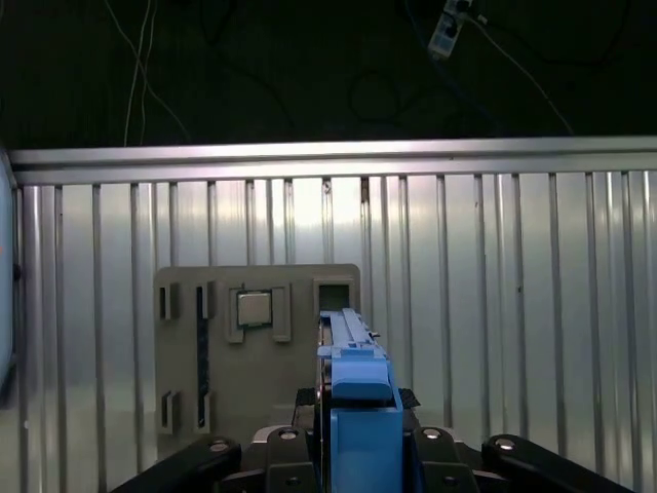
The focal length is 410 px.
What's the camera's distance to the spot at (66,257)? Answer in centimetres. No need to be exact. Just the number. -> 42
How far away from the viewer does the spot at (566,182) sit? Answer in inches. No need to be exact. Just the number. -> 17
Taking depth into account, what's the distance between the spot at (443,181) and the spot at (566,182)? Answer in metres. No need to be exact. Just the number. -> 0.13
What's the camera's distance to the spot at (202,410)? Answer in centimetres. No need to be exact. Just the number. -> 39
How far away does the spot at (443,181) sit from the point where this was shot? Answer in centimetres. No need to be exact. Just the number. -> 43
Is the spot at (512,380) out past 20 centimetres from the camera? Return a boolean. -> True
